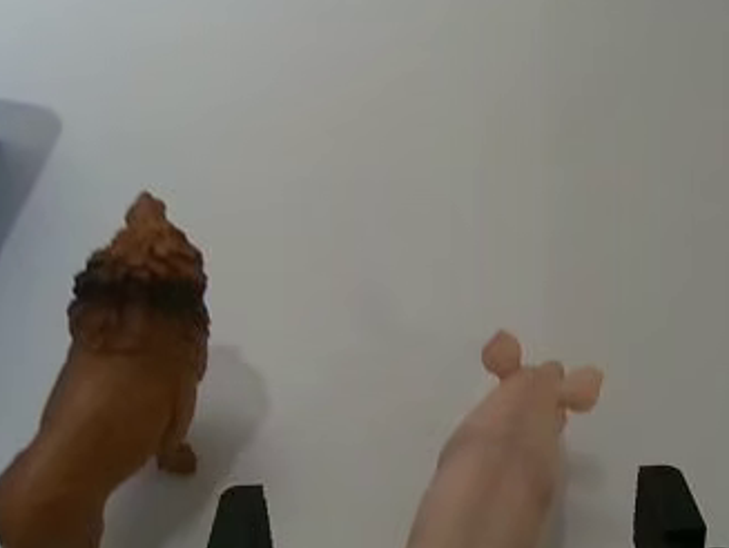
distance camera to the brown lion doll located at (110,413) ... 0.203 meters.
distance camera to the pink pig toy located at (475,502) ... 0.203 meters.
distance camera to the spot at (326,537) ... 0.234 meters.
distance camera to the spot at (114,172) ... 0.322 meters.
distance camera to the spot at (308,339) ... 0.275 meters.
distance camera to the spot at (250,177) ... 0.321 meters.
